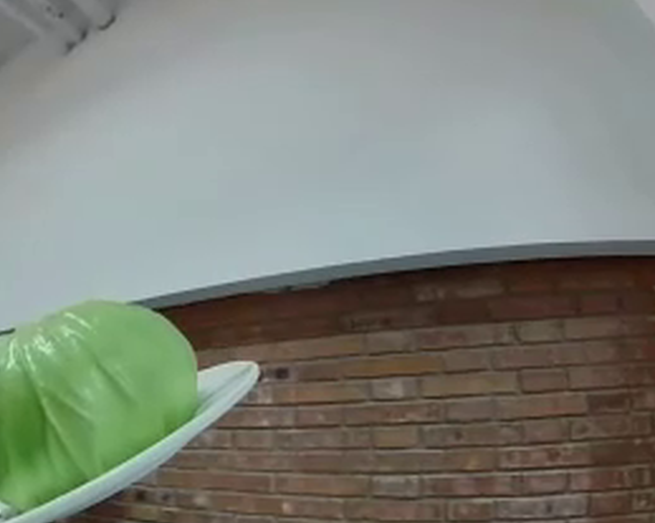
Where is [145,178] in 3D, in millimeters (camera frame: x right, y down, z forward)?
(-523, -277, 1093)

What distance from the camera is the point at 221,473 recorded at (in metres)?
0.872

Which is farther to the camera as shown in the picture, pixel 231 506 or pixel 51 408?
pixel 231 506

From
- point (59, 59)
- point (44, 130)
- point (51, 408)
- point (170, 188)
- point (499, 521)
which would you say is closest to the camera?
point (51, 408)

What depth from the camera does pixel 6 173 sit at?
1.262 m

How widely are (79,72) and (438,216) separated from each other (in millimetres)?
1466

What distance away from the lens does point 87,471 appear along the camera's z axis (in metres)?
0.088

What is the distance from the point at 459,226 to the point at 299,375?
0.510m

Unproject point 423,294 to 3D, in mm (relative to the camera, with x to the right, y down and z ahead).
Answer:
(237, 75, 996)

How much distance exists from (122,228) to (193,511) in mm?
860

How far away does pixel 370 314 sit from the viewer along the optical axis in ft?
3.257

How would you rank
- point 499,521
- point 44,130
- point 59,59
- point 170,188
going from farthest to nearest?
point 59,59 → point 44,130 → point 170,188 → point 499,521

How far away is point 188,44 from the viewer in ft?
4.187

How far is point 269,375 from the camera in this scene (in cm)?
96.3

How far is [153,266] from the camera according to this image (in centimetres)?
97.7

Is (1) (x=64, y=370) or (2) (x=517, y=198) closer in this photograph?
(1) (x=64, y=370)

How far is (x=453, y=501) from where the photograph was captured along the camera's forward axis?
0.804 meters

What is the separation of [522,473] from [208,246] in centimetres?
93.5

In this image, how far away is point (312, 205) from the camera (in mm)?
973

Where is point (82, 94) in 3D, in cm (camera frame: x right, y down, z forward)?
(-87.8, -72.0, 131.0)

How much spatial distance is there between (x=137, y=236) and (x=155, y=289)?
0.187 metres

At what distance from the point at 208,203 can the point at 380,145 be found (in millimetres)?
456

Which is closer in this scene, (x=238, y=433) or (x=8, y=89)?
(x=238, y=433)
